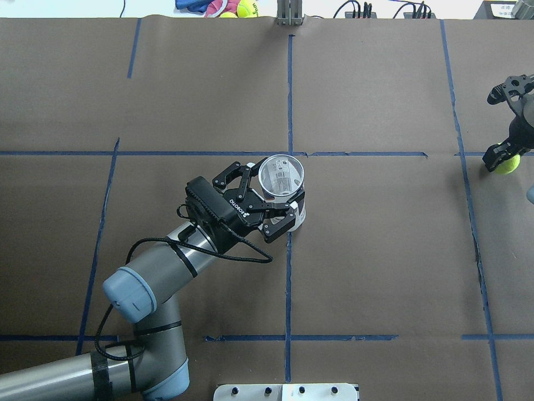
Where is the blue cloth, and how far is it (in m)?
(194, 6), 1.179 m
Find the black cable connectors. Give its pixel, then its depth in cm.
(421, 11), 112.2 cm
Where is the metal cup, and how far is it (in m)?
(523, 9), 1.077 m
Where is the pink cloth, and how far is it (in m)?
(232, 5), 1.154 m
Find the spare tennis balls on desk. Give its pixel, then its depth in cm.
(246, 8), 111.0 cm
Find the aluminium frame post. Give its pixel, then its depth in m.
(288, 11), 0.991 m
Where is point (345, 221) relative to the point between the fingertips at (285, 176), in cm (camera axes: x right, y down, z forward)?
12.4, 8.7, 16.7
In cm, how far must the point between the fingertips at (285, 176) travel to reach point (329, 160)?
24.7
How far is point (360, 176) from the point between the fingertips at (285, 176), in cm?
26.7
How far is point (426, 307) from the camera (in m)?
0.781
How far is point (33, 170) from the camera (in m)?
0.873
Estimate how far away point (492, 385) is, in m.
0.731
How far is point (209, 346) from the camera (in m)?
0.751
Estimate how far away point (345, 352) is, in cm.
74.7
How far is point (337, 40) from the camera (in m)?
1.018
